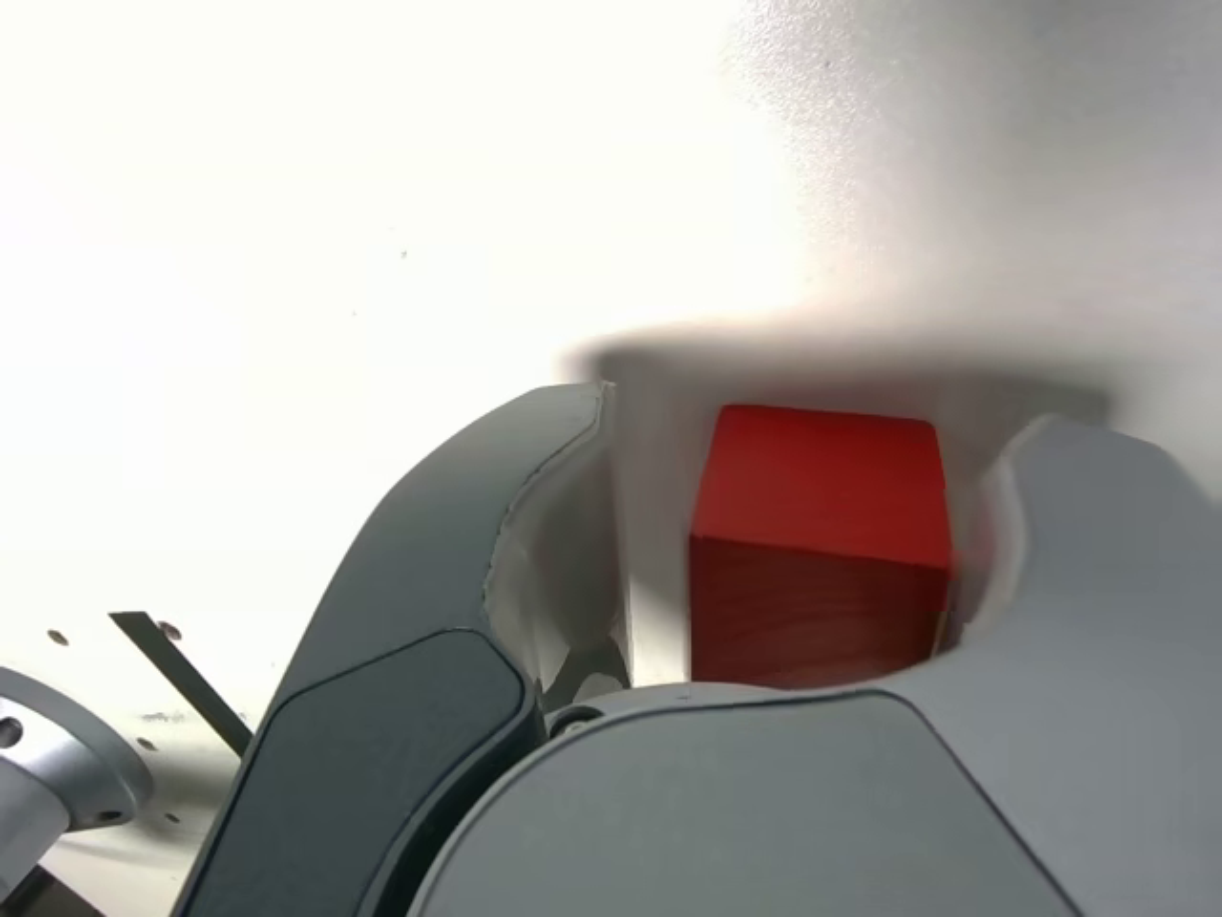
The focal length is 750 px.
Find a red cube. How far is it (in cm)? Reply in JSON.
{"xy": [821, 530], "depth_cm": 11.0}
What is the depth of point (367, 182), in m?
0.14
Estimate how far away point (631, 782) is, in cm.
5.6
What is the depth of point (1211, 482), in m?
0.13
